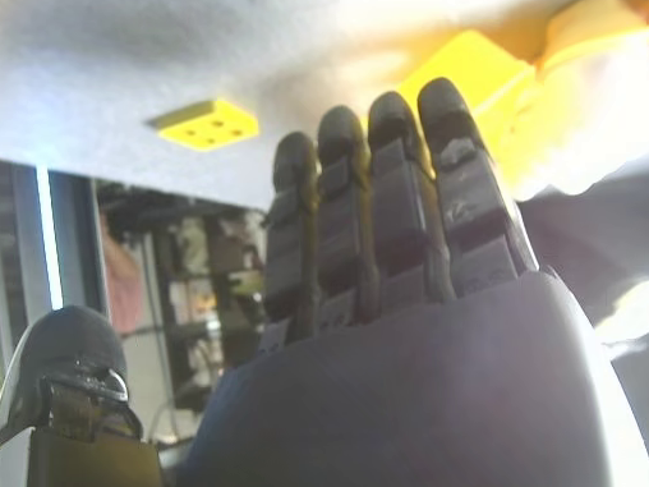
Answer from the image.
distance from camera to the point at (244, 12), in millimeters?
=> 157 mm or so.
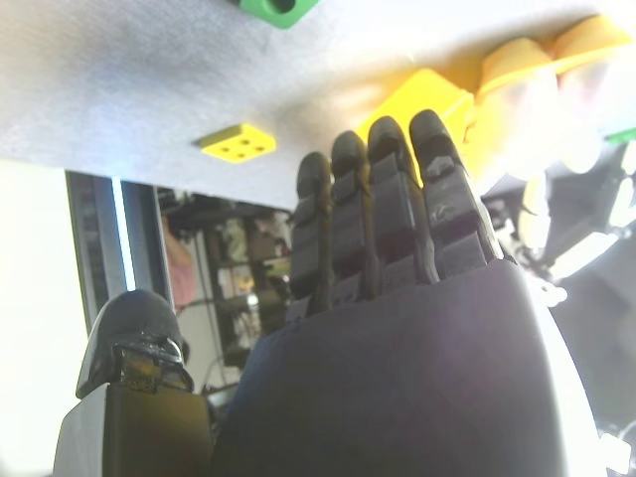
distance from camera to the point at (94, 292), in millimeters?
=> 411 mm or so.
